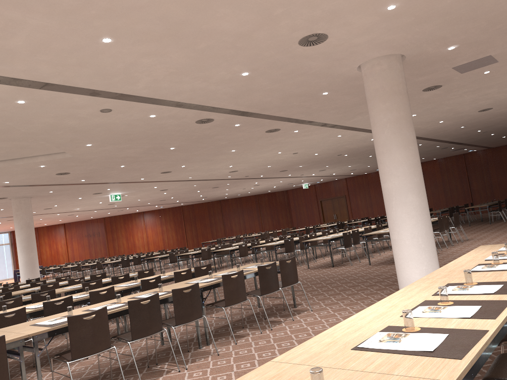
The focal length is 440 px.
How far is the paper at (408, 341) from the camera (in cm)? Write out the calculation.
Opposite edges: (357, 346), (448, 334)
Physical size ≈ 48.7 cm
Apparent size = √((448 − 357)² + (346 − 334)²) = 92 px
Distance = focal length × physical size ÷ apparent size = 440 × 48.7 ÷ 92 = 232.9 cm
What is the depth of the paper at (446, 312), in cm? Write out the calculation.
Opposite edges: (411, 312), (476, 312)
Physical size ≈ 41.3 cm
Apparent size = 476 − 411 = 65 px
Distance = focal length × physical size ÷ apparent size = 440 × 41.3 ÷ 65 = 279.6 cm
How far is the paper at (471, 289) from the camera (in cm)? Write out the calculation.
Opposite edges: (445, 288), (502, 287)
Physical size ≈ 42.6 cm
Apparent size = √((502 − 445)² + (288 − 287)²) = 57 px
Distance = focal length × physical size ÷ apparent size = 440 × 42.6 ÷ 57 = 328.8 cm
